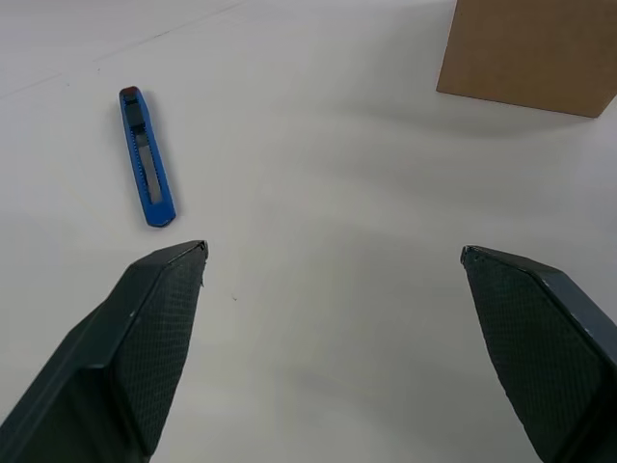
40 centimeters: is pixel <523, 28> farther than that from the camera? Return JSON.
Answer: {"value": false}
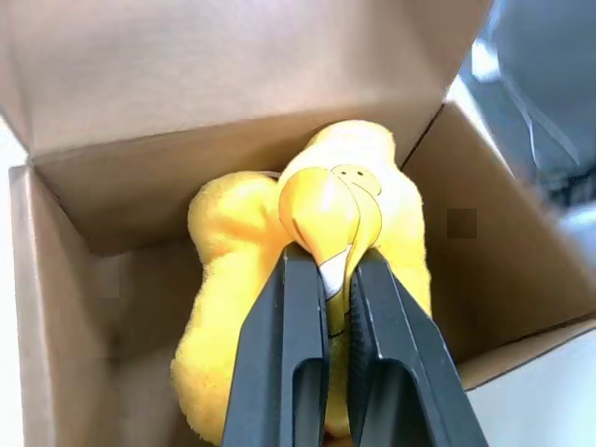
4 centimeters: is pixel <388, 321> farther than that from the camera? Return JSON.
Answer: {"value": true}
